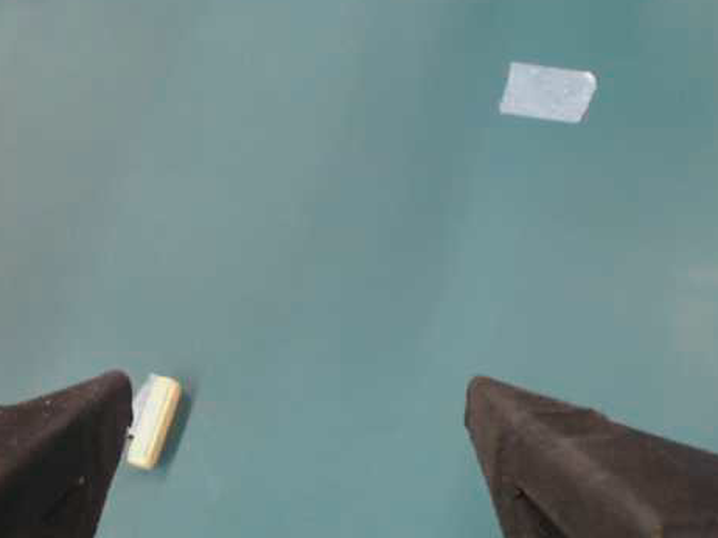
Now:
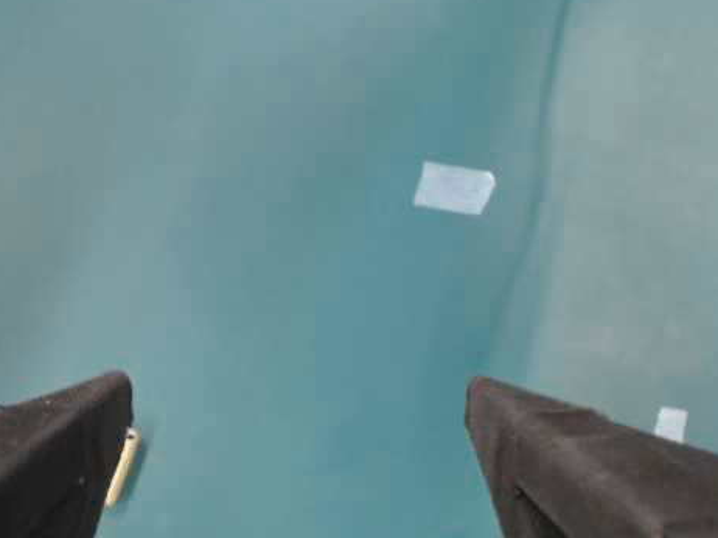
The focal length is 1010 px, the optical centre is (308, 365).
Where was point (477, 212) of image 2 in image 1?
[575, 119]
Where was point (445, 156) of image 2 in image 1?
[537, 56]
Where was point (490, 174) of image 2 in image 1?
[590, 75]
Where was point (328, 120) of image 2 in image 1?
[395, 15]
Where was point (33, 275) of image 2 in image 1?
[50, 201]
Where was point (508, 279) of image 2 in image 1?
[613, 198]
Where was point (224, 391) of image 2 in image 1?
[275, 334]
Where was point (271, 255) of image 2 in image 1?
[328, 175]
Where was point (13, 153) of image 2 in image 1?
[26, 60]
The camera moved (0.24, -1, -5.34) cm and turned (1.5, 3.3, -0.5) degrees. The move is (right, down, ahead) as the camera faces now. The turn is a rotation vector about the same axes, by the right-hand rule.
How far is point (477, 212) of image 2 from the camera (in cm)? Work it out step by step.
In image 1: (575, 119)
Lens distortion: small
Without the rotation = (575, 119) rotated by (-1.5, -3.3, 0.5) degrees = (514, 152)
Shift in y = 152 - 212 = -60 px
Pixels from centre = 152 - 365 = -213 px
Depth = (focal length * move down - pixels from centre * move ahead) / shift = (1010 * (-1) - (-213) * (-5.34)) / (-60) = (-1010 - 1137.42) / (-60) = -2147.42 / (-60) = 35.8 cm
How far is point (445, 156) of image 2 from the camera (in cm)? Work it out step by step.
In image 1: (537, 56)
Lens distortion: small
Without the rotation = (537, 56) rotated by (-1.5, -3.3, 0.5) degrees = (478, 90)
Shift in y = 90 - 156 = -66 px
Pixels from centre = 90 - 365 = -275 px
Depth = (focal length * move down - pixels from centre * move ahead) / shift = (1010 * (-1) - (-275) * (-5.34)) / (-66) = (-1010 - 1468.5) / (-66) = -2478.5 / (-66) = 37.6 cm
